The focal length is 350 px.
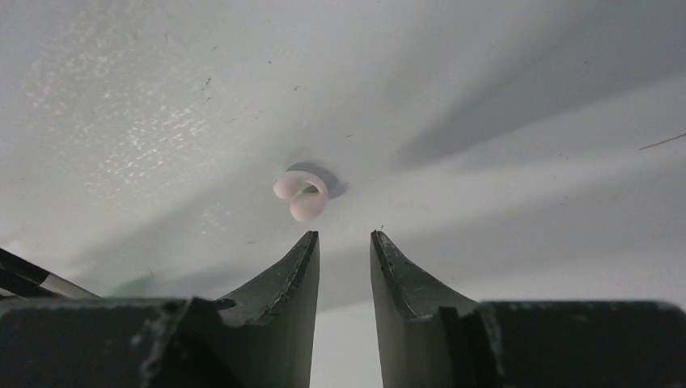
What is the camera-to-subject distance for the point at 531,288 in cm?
22.6

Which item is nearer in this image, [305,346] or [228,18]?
[305,346]

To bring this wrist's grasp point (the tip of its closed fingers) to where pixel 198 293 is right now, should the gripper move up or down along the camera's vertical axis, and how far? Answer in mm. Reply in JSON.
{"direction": "down", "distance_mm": 59}

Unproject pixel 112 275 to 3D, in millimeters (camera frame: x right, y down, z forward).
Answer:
(-179, 61, 264)

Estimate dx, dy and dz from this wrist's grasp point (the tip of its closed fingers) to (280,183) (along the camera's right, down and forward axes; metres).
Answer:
(-0.032, -0.023, 0.025)

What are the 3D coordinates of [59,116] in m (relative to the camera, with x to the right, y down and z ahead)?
(-0.133, -0.037, 0.160)

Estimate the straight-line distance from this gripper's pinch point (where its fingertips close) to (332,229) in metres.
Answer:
0.052

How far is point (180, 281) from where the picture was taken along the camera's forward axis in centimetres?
26.2

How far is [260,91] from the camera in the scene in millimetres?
142

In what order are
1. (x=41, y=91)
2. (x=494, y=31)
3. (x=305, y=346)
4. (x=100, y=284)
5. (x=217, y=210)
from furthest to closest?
(x=100, y=284)
(x=217, y=210)
(x=41, y=91)
(x=494, y=31)
(x=305, y=346)

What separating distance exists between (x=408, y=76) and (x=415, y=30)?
0.017m

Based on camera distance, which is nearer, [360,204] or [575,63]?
[575,63]

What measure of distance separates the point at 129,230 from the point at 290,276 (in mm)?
179

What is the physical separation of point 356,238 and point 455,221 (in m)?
0.057

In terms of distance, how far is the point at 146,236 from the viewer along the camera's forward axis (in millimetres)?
223

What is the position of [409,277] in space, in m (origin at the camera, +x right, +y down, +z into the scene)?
(0.017, 0.021, 0.091)

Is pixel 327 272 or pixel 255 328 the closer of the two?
pixel 255 328

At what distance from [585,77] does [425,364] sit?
124mm

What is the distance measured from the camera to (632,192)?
0.162m

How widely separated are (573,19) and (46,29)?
18.9 cm

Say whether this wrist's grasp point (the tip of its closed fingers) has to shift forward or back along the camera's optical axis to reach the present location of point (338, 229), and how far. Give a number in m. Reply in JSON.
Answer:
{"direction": "forward", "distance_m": 0.051}

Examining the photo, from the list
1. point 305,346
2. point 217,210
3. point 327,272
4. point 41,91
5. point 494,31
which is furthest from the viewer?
point 327,272

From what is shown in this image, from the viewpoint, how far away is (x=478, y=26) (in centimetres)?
11.7

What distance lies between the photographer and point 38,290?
28.4 cm

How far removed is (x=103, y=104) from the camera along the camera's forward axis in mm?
153

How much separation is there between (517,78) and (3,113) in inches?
8.90

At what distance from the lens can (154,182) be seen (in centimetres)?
18.6
